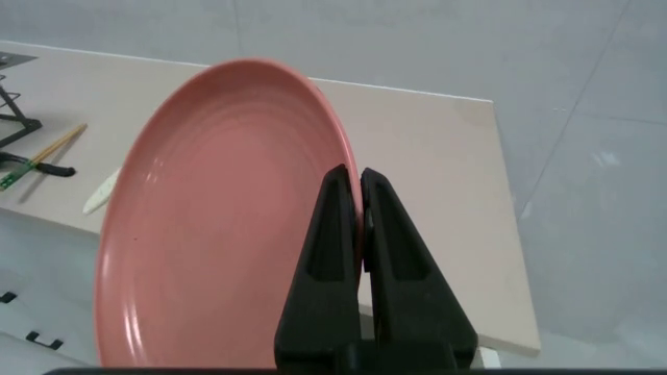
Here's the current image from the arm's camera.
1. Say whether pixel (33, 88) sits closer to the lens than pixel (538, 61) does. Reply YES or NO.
NO.
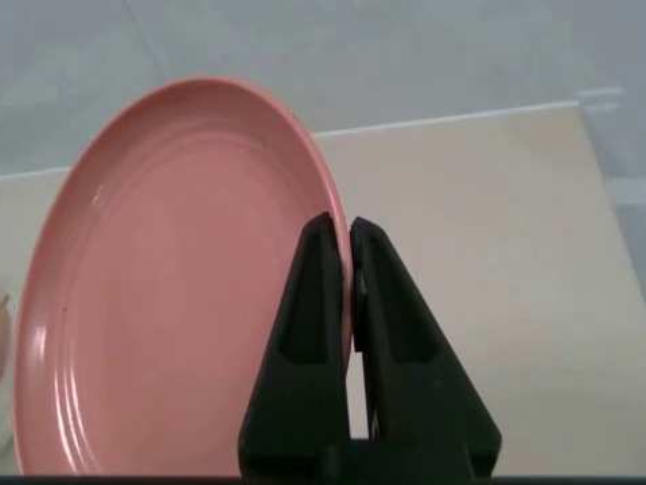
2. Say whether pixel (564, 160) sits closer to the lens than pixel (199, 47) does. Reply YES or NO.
YES.
